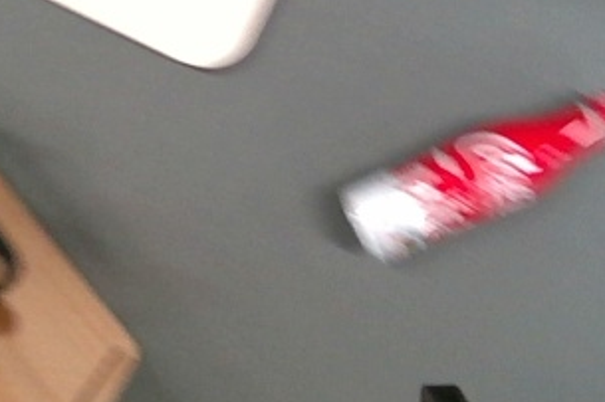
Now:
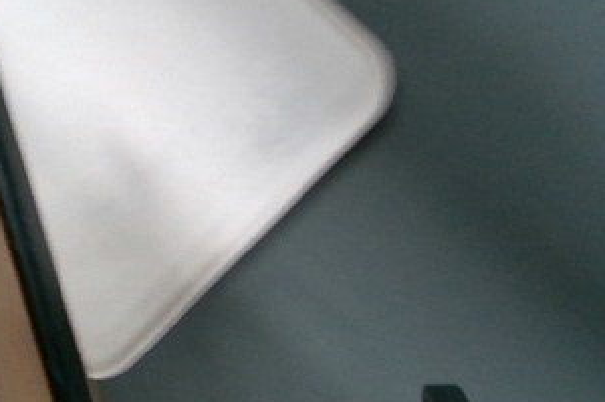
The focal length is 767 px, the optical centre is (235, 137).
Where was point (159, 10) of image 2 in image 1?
out of view
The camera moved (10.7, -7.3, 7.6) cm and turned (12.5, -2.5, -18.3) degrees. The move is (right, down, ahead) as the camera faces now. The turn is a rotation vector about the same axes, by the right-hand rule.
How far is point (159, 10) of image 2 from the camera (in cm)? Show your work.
Same point in image 1: out of view, so can't triangulate
Estimated depth ~ 49.2 cm
